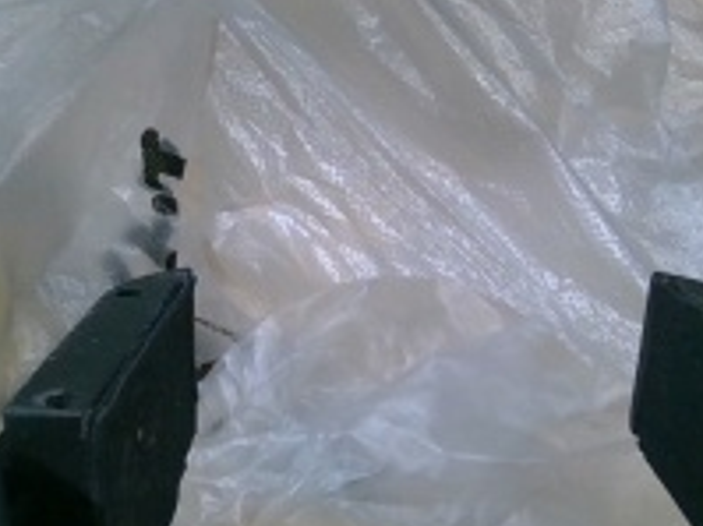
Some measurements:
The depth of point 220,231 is 19.2 centimetres.
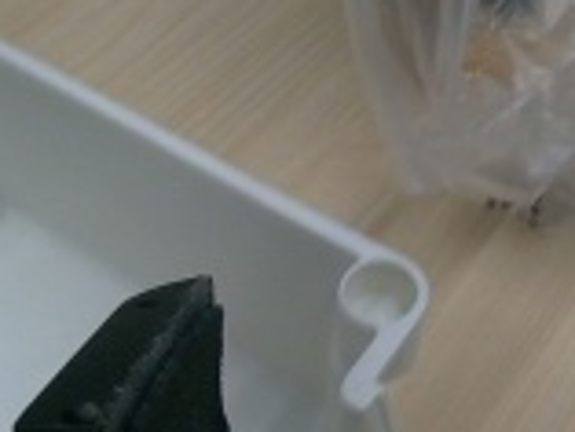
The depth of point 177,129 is 31.4 centimetres.
